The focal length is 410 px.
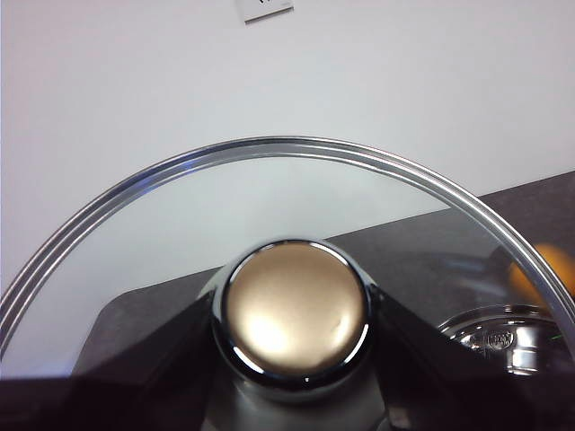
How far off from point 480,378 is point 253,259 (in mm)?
63

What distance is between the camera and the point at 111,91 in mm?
742

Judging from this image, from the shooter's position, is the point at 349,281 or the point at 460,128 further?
the point at 460,128

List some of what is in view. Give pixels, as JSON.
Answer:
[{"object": "lid", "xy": [270, 233]}]

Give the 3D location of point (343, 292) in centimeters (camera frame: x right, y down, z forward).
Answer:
(1.3, 2.1, 11.0)

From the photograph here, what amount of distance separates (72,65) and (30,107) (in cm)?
11.1

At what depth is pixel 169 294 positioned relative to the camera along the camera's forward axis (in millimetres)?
825

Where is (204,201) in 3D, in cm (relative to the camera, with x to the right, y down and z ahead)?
(-17.9, -2.9, 81.3)

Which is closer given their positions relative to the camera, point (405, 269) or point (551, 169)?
point (405, 269)

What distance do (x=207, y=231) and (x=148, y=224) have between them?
117 millimetres

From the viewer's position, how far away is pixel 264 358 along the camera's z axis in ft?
0.332

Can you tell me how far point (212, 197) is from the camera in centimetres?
81.0

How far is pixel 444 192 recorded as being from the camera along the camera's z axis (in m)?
0.183

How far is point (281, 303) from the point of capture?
0.354 ft

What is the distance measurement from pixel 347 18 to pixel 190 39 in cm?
27.9

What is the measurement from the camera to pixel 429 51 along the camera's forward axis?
750mm

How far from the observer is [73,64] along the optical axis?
0.728 m

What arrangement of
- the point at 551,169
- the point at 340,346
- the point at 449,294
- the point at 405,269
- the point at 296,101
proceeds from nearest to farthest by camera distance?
the point at 340,346 → the point at 449,294 → the point at 405,269 → the point at 296,101 → the point at 551,169
